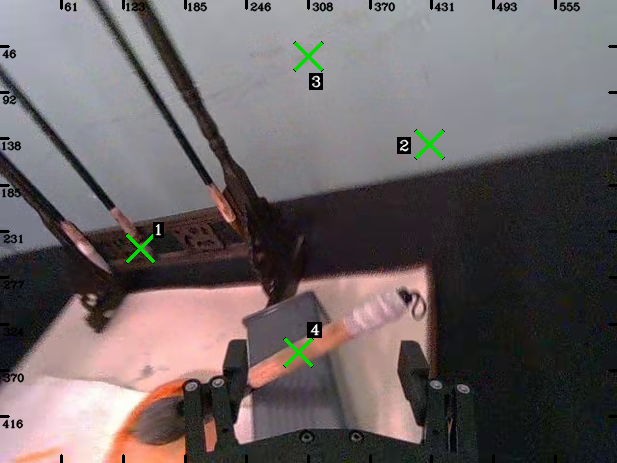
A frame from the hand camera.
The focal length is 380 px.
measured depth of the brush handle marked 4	0.217 m
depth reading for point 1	0.389 m
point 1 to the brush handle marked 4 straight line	0.245 m
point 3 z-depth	0.389 m
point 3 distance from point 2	0.162 m
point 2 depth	0.421 m
